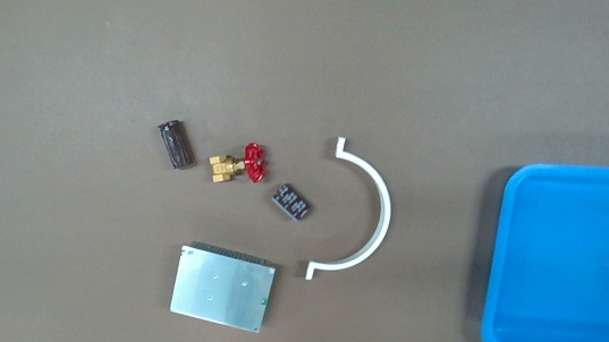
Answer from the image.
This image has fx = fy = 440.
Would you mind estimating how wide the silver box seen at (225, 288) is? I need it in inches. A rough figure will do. Close to 5 in.
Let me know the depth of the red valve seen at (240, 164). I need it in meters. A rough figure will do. About 0.59 m.
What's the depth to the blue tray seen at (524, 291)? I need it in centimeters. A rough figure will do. Somewhere near 62 cm.
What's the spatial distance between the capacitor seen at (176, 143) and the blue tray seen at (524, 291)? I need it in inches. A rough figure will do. 21 in or so.
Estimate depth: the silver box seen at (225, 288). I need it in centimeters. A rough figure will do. 61 cm, roughly.
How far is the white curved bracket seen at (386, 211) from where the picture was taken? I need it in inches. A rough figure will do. 23 in from the camera.
